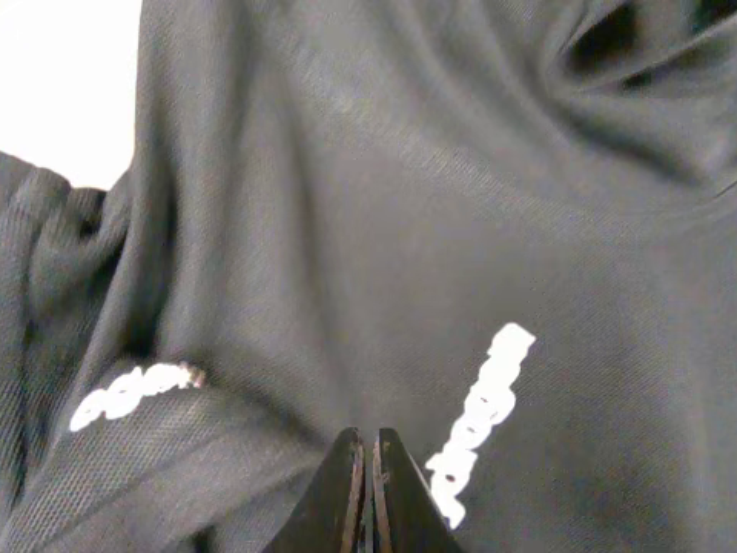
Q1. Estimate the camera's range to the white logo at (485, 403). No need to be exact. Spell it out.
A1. five inches

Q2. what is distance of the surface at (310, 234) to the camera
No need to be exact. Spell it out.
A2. five inches

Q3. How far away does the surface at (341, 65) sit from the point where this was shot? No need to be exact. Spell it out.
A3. five inches

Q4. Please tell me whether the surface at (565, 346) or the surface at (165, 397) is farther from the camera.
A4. the surface at (565, 346)

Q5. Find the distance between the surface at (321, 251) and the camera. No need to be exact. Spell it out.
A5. five inches

